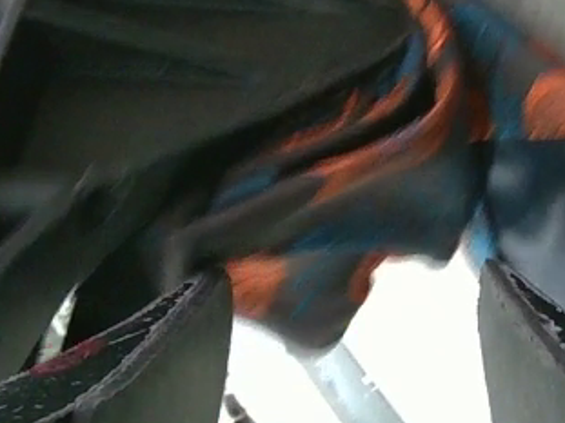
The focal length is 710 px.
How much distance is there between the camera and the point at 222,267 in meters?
0.144

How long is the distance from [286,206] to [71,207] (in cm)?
3.9

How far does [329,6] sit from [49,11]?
5.8 centimetres

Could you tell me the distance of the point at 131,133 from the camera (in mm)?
142

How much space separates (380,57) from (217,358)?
7.0 centimetres

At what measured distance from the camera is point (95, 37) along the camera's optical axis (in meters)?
0.145

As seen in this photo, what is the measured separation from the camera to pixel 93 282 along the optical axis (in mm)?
145

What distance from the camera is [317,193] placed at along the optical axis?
0.142 m

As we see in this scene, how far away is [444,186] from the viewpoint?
155 millimetres

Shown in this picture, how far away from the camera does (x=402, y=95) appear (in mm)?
148

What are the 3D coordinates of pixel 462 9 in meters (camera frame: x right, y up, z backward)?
(0.038, 0.043, -0.145)

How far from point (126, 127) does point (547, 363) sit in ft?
0.298

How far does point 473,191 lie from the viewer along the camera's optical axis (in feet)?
0.542

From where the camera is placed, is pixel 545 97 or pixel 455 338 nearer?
pixel 545 97

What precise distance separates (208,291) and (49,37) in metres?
0.061

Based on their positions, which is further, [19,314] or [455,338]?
[455,338]

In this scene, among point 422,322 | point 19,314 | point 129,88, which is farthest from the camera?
point 422,322

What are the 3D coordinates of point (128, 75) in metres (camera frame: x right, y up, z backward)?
(-0.031, 0.028, -0.149)

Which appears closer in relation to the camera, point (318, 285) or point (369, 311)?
point (318, 285)

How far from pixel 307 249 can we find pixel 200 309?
0.035 metres

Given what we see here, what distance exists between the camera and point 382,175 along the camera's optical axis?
14.5 cm

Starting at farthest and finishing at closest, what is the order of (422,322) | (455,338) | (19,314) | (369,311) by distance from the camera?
(369,311) → (422,322) → (455,338) → (19,314)

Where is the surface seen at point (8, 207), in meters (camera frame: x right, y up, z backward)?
(-0.047, 0.001, -0.131)
